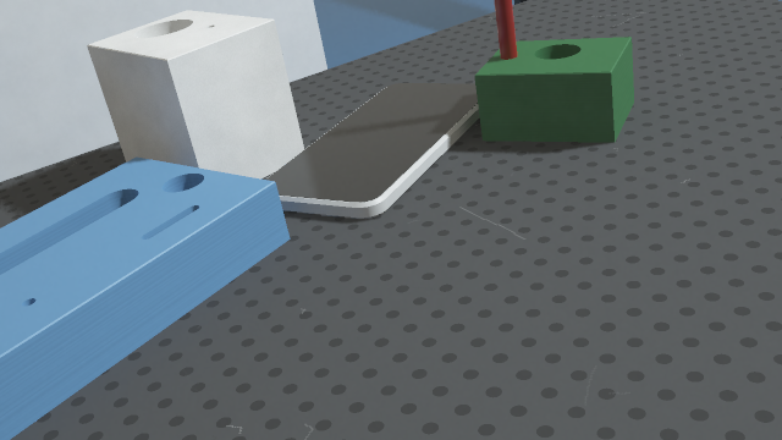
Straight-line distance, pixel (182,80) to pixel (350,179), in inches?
3
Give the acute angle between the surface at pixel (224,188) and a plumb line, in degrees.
90
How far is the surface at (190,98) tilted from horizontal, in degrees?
90
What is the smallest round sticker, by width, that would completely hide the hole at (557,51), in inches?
1
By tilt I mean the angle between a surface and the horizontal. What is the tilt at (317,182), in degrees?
0
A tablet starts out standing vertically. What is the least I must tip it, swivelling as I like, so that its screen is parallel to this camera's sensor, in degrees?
27
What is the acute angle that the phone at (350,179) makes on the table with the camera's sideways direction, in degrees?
62
